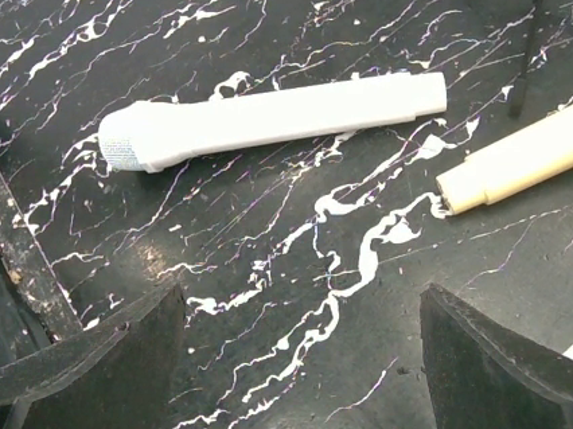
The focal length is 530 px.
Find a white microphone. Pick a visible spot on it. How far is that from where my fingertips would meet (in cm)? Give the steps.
Where the fingertips would meet: at (299, 297), depth ≈ 14.9 cm
White microphone: at (149, 135), depth ≈ 34.8 cm
Forward = object depth - fingertip depth = 34.8 - 14.9 = 19.9 cm
Right of the fingertips ≈ -10.1 cm
Down from the fingertips ≈ -8.1 cm
Straight-line distance = √(forward² + right² + down²) = √(19.9² + (-10.1)² + (-8.1)²) = 23.7 cm
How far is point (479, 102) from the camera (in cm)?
34.5
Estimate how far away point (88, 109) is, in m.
0.427
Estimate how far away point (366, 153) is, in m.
0.351
